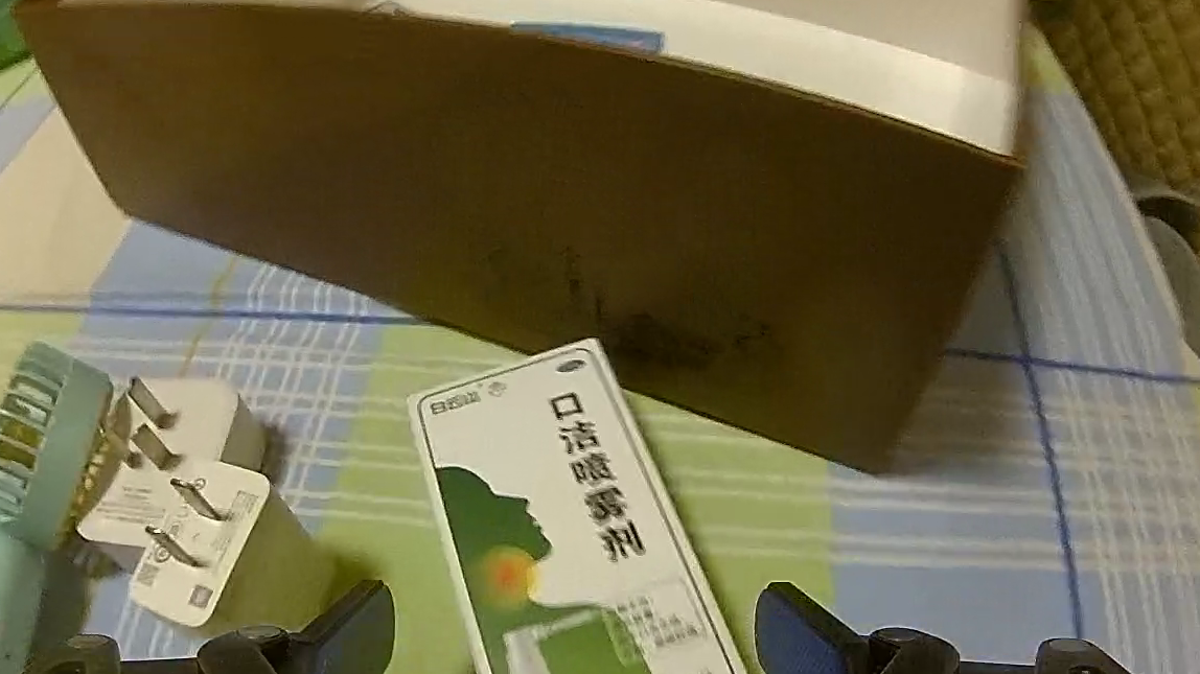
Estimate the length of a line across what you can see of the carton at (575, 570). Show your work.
True span ≈ 5.5 cm
Opposite edges: (463, 608), (687, 534)
Span in pixels = √((687 − 463)² + (608 − 534)²) = 236 px
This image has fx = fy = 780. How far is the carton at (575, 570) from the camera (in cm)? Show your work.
Depth = focal length × true span / span in pixels = 780 × 5.5 / 236 = 18.2 cm
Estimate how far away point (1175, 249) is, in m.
0.467
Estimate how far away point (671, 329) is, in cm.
20.7
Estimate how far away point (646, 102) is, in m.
0.149
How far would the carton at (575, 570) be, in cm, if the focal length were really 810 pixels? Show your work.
Depth = focal length × true span / span in pixels = 810 × 5.5 / 236 = 18.9 cm
